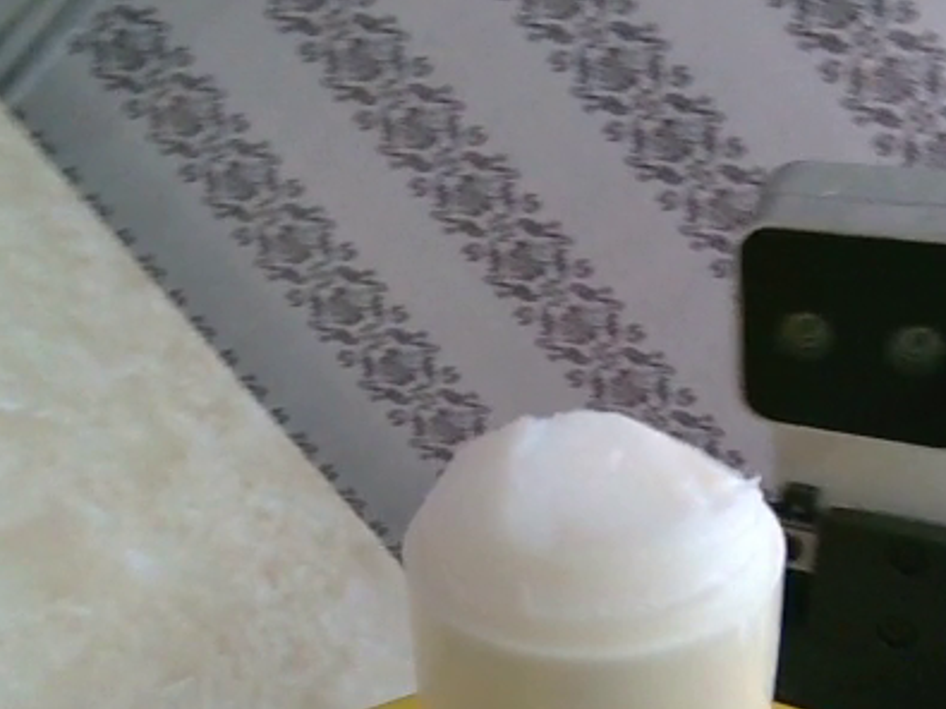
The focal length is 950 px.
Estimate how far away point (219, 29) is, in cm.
66.6
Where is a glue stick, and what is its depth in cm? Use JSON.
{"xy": [595, 571], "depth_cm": 4.9}
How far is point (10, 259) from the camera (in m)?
0.562
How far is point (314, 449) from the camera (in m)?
0.752
